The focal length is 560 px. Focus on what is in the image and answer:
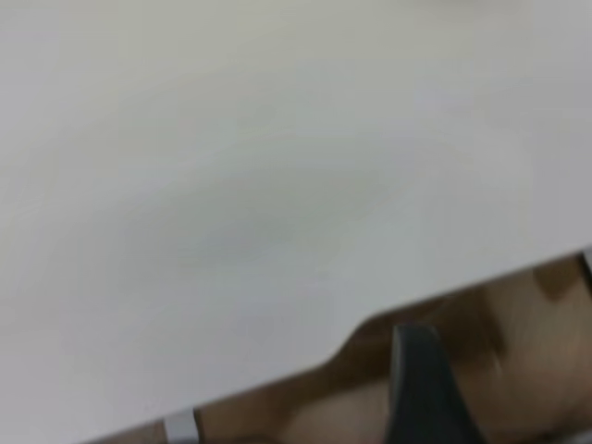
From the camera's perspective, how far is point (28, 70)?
0.54 meters

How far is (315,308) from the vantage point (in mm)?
460

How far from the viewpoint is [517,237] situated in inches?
18.70

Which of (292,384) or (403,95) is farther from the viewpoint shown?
(403,95)

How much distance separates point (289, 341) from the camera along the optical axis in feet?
1.48

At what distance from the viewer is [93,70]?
537 millimetres

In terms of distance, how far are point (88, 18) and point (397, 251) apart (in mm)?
373

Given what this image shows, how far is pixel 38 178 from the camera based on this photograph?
0.50 m

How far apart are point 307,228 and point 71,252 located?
20.0 centimetres

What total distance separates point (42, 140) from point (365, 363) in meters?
0.35

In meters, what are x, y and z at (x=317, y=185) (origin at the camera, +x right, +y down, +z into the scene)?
(0.014, -0.038, 0.495)

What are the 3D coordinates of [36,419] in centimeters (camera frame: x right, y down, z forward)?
(-20.3, 14.6, 43.8)

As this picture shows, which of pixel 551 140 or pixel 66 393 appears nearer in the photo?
pixel 66 393

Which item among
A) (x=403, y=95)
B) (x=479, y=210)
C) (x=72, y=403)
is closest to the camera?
(x=72, y=403)

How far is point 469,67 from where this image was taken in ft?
1.73

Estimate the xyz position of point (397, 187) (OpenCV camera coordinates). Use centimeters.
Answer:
(8.3, -3.6, 49.2)

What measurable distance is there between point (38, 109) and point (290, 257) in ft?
0.90

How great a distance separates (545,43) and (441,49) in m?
0.10

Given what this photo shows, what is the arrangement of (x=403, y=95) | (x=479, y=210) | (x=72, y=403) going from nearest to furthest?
(x=72, y=403) → (x=479, y=210) → (x=403, y=95)

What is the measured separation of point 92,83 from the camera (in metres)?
0.53

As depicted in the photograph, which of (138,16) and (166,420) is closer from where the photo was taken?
(166,420)

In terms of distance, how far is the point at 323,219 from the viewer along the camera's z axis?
48.5 centimetres

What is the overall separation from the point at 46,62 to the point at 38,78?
18 millimetres
